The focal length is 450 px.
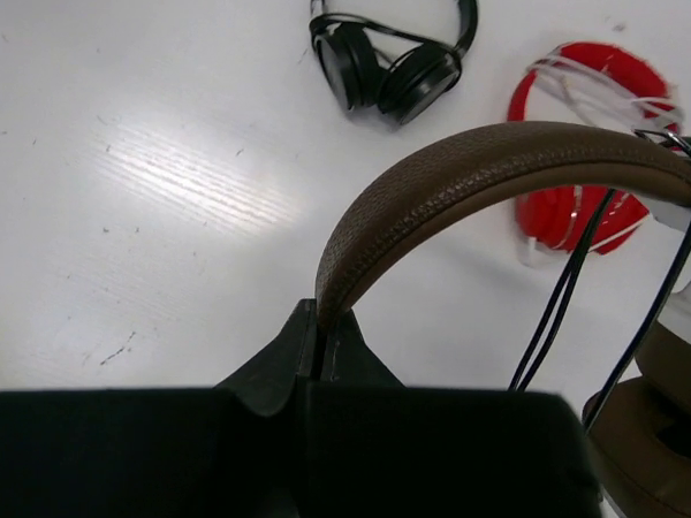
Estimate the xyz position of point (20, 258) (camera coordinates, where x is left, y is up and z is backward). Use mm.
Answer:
(271, 0, -373)

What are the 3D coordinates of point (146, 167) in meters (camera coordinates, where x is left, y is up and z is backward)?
(0.170, 0.078, -0.386)

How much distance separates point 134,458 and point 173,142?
39.8 cm

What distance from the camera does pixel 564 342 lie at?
45.7 centimetres

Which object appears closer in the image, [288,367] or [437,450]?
[437,450]

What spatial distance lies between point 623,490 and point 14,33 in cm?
50.0

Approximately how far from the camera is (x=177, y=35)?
385 millimetres

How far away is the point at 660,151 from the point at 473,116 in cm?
34.1

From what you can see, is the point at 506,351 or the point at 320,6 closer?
the point at 320,6

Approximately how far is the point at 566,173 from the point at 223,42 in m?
0.369

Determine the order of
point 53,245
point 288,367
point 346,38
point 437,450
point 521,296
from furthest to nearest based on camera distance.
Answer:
point 521,296, point 53,245, point 346,38, point 288,367, point 437,450

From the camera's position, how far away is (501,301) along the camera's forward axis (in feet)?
1.458

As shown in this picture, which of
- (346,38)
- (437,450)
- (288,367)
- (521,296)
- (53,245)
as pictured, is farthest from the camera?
(521,296)

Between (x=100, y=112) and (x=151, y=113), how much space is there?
0.134 feet

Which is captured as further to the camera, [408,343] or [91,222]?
[408,343]

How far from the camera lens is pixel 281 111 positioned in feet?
1.318

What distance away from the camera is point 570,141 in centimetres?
10.3

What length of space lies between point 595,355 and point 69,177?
526 millimetres

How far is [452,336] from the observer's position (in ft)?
1.437

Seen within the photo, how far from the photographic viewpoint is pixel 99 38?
1.230 feet

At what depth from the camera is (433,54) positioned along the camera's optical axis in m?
0.357

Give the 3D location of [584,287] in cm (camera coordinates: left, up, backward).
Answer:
(-24.4, -2.9, -45.8)

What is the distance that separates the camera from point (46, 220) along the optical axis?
1.230 feet
